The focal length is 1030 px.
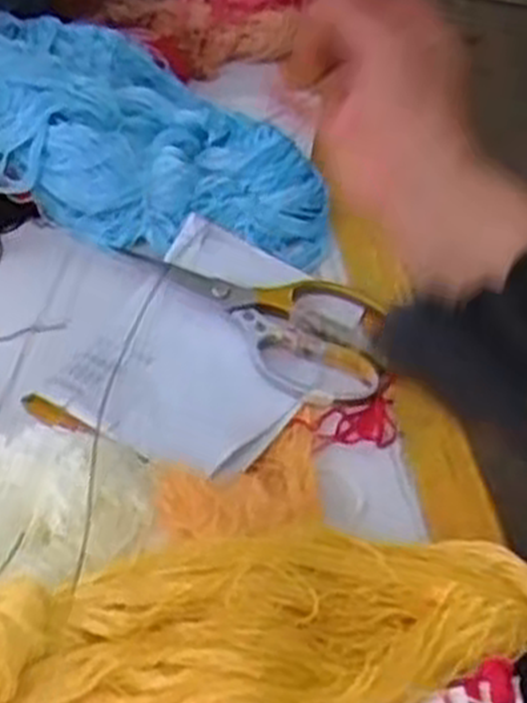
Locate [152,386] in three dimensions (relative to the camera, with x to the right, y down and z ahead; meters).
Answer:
(-0.073, 0.023, 0.681)

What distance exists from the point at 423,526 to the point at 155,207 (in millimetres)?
304

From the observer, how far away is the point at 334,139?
0.463m

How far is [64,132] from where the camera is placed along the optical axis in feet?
2.469

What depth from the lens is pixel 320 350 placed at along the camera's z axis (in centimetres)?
70.4

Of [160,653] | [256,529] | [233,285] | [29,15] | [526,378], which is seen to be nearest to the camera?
[526,378]

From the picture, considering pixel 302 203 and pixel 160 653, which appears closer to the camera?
pixel 160 653

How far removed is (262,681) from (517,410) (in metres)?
0.211

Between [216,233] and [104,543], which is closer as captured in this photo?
[104,543]

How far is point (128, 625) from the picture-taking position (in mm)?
511

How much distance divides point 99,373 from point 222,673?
0.774ft

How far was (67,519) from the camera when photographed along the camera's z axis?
0.536 metres

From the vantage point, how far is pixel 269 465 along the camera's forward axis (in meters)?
0.640

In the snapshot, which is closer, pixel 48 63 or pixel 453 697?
pixel 453 697

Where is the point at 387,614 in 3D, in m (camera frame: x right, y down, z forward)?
(0.067, 0.141, 0.568)

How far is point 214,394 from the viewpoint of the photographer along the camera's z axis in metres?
0.674

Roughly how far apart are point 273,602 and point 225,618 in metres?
0.028

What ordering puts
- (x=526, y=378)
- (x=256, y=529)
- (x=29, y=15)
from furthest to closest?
(x=29, y=15), (x=256, y=529), (x=526, y=378)

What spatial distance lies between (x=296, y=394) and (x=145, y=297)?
0.136 m

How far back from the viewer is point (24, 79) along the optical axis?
2.539 ft

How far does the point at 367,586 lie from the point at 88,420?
0.645 feet

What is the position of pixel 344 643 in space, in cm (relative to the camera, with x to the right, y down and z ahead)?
(4.2, 15.3, 55.8)

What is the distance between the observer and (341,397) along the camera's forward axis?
0.685 m
